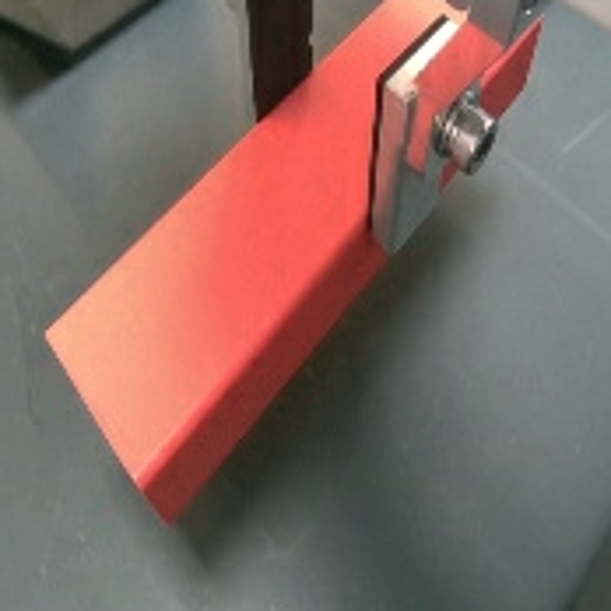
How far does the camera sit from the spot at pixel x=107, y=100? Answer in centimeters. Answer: Depth: 23.9 cm.
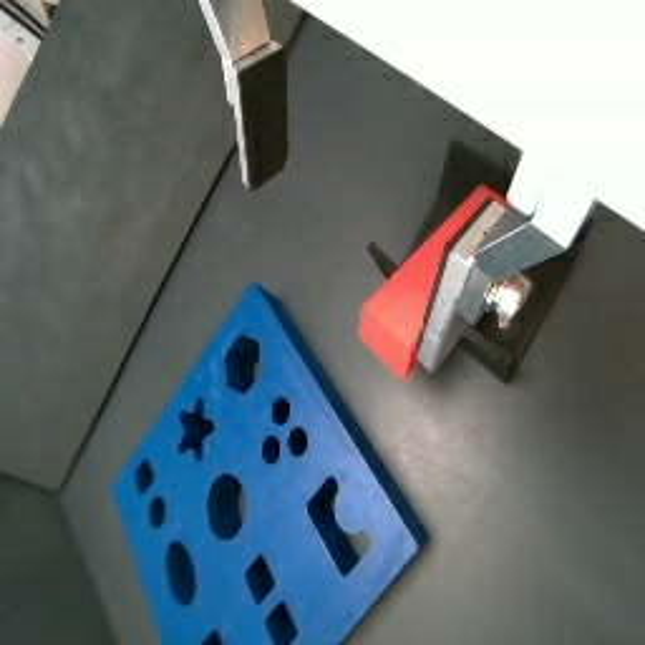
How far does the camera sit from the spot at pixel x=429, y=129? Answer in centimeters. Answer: Depth: 38.8 cm.
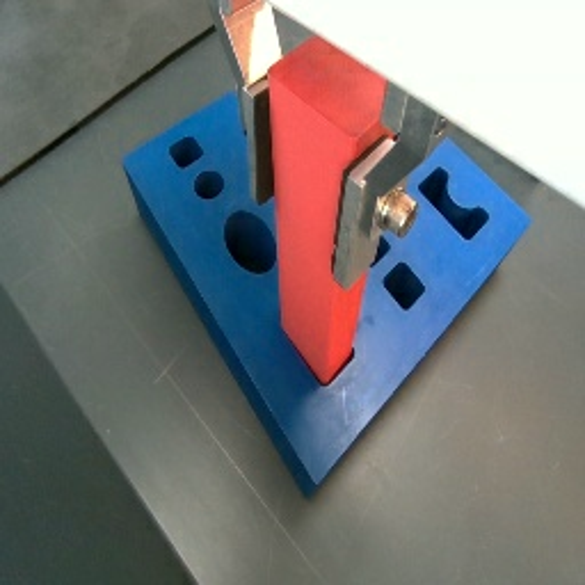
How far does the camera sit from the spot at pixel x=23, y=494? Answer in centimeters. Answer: Depth: 15.8 cm.
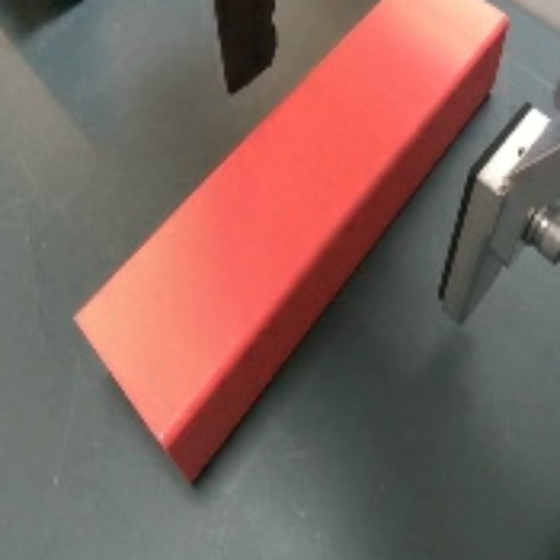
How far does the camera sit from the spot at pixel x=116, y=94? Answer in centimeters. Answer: Depth: 20.6 cm.
